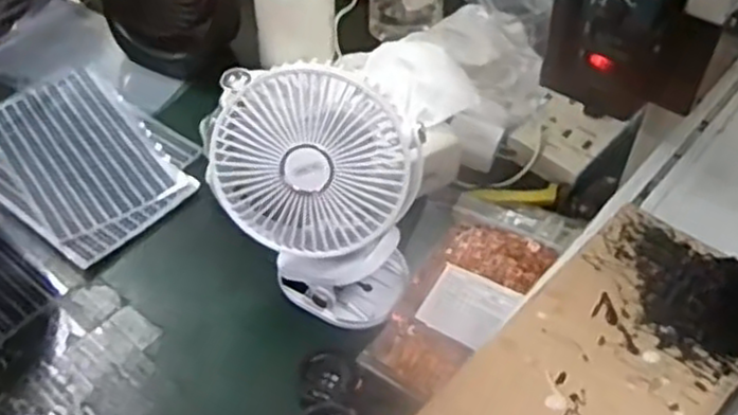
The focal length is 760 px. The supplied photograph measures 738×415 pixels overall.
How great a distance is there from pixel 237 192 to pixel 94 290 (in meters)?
0.170

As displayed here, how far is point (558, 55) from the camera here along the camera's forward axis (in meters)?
0.596

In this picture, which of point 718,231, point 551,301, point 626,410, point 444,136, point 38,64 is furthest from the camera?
point 38,64

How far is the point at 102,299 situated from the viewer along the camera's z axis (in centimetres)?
63.7

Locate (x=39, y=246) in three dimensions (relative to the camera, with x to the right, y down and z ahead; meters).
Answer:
(-0.296, 0.035, 0.671)

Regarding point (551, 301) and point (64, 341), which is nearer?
point (551, 301)

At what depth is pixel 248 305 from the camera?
644mm

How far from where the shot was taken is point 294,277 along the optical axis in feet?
2.133

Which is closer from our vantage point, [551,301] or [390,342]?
[551,301]

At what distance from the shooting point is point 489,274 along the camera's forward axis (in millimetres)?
636

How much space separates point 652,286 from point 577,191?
244mm

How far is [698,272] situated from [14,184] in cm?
58.7

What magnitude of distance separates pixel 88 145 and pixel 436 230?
0.360 meters

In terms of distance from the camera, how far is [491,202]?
0.691m

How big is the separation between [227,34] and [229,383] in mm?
402

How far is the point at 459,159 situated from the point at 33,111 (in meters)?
0.449

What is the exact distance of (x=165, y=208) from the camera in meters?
0.702

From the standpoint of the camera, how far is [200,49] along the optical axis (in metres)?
0.815

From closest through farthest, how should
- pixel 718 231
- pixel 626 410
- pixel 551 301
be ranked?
pixel 626 410 < pixel 551 301 < pixel 718 231

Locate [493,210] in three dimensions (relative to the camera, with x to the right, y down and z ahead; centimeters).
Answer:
(11.1, 0.2, 68.9)

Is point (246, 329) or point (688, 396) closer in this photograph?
point (688, 396)

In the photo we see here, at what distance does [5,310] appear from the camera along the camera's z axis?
2.040 ft

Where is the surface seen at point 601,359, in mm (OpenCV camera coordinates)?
(132, 86, 445)
